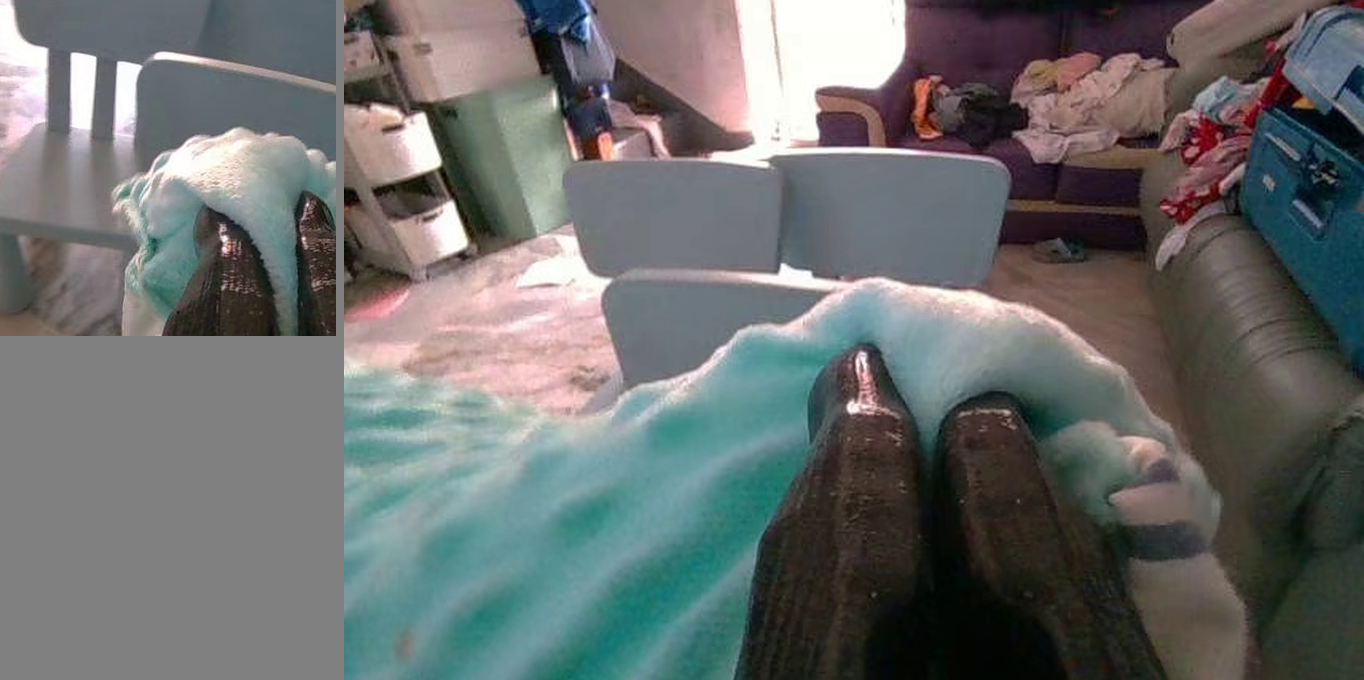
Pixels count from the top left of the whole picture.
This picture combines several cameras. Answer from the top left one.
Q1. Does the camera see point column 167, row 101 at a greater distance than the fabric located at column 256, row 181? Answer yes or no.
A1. Yes

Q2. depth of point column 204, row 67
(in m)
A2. 0.501 meters

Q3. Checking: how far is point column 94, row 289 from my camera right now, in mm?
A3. 1017 millimeters

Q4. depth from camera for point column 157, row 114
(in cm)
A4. 54.4 centimeters

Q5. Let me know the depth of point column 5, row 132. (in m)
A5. 1.401 meters

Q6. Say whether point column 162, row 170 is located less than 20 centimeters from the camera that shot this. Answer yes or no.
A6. Yes

